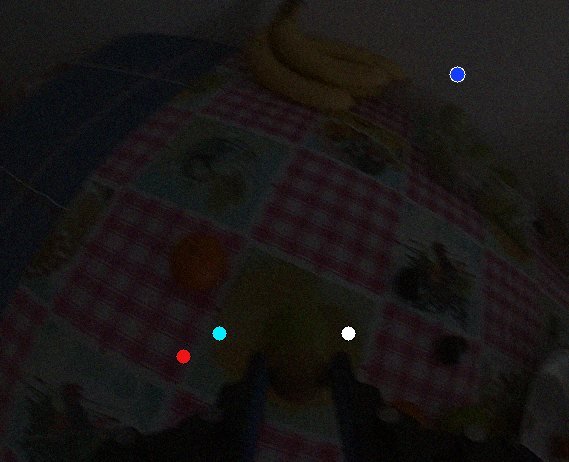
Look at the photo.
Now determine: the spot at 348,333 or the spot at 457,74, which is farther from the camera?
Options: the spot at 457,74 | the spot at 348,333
the spot at 457,74
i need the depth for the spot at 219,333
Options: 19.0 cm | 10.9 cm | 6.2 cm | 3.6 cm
19.0 cm
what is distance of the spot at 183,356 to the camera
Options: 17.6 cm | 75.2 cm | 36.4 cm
17.6 cm
